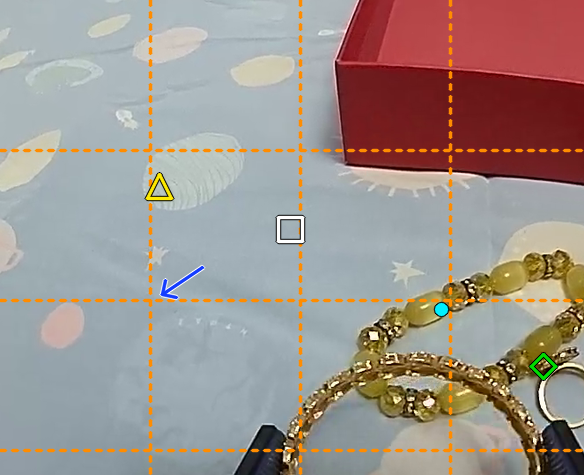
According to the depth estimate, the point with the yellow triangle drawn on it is 9 inches from the camera.
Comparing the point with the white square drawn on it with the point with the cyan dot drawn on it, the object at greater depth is the point with the white square drawn on it.
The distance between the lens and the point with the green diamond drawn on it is 6 inches.
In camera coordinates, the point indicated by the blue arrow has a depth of 8 inches.
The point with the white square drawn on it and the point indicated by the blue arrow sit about 2 inches from each other.
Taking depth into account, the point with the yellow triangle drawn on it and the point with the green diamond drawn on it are 7 inches apart.
